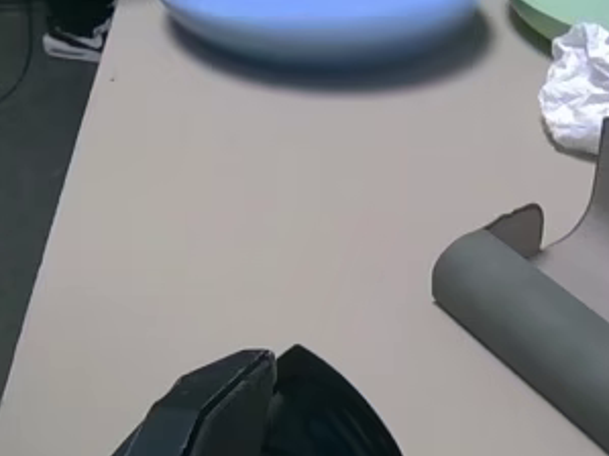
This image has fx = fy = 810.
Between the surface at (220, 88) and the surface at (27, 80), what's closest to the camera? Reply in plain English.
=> The surface at (220, 88) is closer to the camera.
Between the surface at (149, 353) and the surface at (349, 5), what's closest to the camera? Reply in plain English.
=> The surface at (149, 353) is closer to the camera.
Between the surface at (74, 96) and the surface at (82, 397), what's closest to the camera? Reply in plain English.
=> The surface at (82, 397) is closer to the camera.
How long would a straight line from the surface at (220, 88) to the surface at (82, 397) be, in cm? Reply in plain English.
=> About 20.7 cm.
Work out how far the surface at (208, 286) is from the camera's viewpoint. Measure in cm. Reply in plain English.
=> Somewhere near 29.5 cm.
